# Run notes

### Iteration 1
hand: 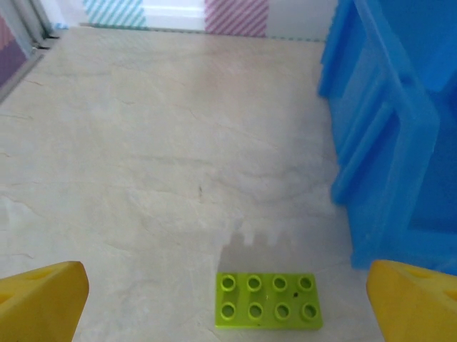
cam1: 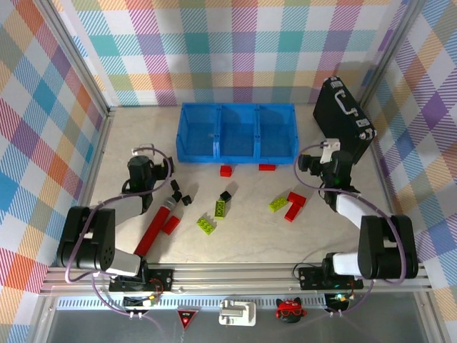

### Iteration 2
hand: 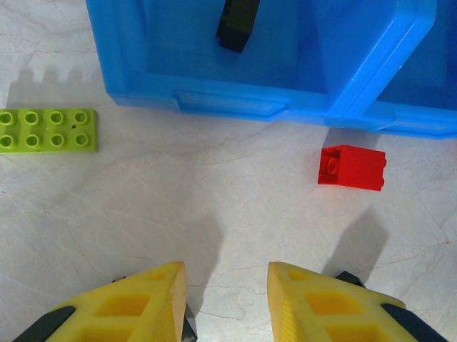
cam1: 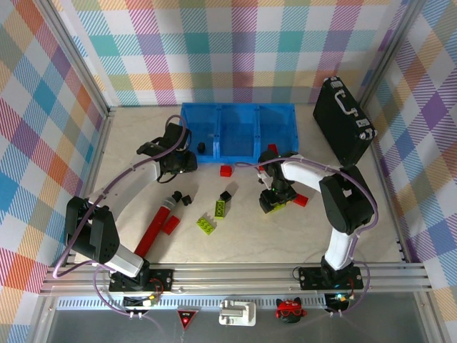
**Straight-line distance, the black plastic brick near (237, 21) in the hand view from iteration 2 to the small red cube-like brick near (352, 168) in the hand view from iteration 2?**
5.5 in.

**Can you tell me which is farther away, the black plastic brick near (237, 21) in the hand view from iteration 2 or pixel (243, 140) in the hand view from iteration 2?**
Pixel (243, 140) in the hand view from iteration 2.

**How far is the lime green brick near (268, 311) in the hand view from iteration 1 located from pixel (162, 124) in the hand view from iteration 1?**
7.5 in.

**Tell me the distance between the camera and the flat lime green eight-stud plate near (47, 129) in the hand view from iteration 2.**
7.8 in.

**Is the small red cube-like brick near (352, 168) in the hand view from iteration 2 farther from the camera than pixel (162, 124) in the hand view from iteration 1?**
No.

